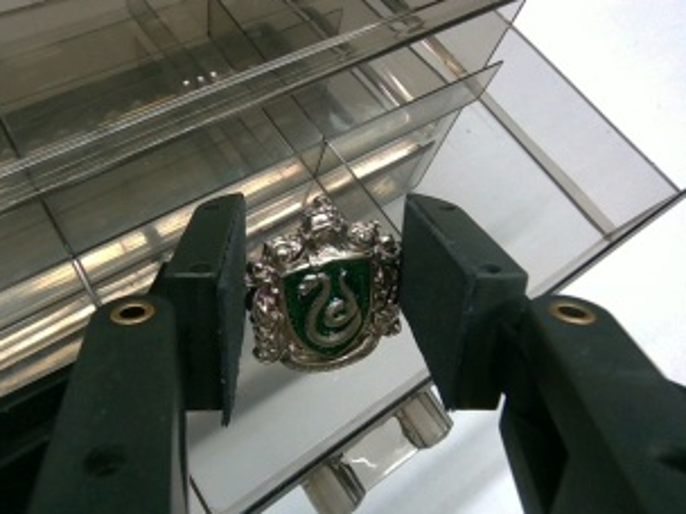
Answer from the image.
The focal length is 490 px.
Input: Measure the surface at 427,463 to the box at pixel 152,122, straight line. Report lengths in centimeters.
Output: 15.8 centimeters
Input: Measure the surface at 240,82 to the surface at 298,321, straight line. Report lengths in centimeters.
Output: 6.0 centimeters
Input: Measure the surface at 301,409 to the surface at 398,377, straight line. Report lengths in centimeters.
Output: 4.3 centimeters
